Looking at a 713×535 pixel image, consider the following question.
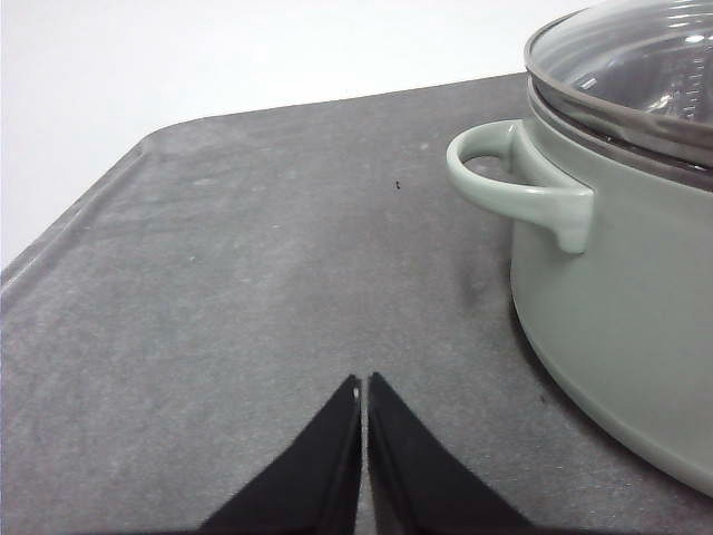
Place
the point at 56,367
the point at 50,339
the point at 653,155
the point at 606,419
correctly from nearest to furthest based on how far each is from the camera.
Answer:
the point at 653,155
the point at 606,419
the point at 56,367
the point at 50,339

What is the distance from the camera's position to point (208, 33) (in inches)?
26.79

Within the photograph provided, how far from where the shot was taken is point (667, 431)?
0.582ft

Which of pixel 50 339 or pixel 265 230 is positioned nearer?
pixel 50 339

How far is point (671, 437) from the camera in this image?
6.97 inches

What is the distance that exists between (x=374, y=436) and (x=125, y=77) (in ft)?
2.497

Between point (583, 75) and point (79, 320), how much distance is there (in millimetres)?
369

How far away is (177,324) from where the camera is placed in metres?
0.352

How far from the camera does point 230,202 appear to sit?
502mm

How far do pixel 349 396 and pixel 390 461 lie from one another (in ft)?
0.096

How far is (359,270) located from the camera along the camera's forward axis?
0.373 metres

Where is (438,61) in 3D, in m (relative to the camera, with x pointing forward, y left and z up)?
(0.691, -0.092, 0.279)

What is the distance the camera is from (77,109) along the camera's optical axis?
28.78 inches

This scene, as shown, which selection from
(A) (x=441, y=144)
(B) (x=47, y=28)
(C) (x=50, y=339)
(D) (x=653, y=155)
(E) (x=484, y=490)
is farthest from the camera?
(B) (x=47, y=28)

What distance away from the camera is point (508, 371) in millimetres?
273

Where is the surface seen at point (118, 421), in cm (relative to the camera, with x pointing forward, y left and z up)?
(28.8, 14.2, -8.8)

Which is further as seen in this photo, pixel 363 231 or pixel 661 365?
pixel 363 231

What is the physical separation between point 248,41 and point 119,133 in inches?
9.44

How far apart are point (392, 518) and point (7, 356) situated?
1.223 ft

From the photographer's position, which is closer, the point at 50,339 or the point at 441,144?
the point at 50,339

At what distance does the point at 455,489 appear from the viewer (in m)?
0.078

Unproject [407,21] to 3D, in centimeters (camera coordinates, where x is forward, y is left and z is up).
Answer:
(66.5, -4.7, 32.1)
